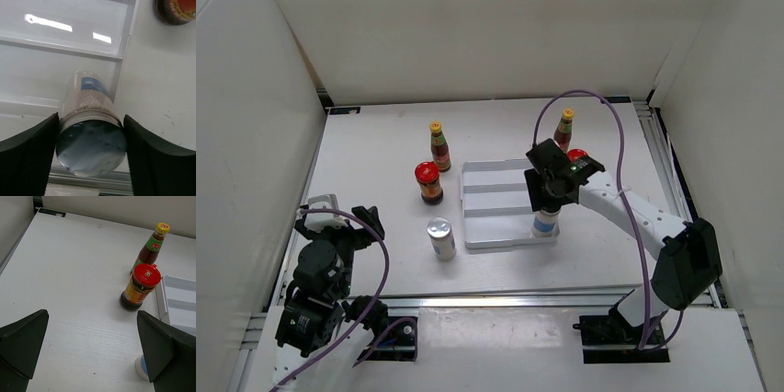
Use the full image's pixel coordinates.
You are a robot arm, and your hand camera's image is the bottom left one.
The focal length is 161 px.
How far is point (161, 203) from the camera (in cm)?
62.4
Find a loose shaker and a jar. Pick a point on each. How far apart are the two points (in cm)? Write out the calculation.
Loose shaker: at (140, 366), depth: about 35.8 cm
Jar: at (141, 285), depth: about 36.7 cm
Gap across the image: about 18.2 cm
Depth gap = 36.7 - 35.8 = 0.9 cm
Straight-line distance = sqrt(gap across the image^2 + depth gap^2) = sqrt(18.2^2 + 0.9^2) = 18.2 cm
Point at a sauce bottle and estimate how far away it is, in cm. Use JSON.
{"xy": [152, 247], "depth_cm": 42.4}
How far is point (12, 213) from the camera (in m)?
0.537
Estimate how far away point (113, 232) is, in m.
0.652
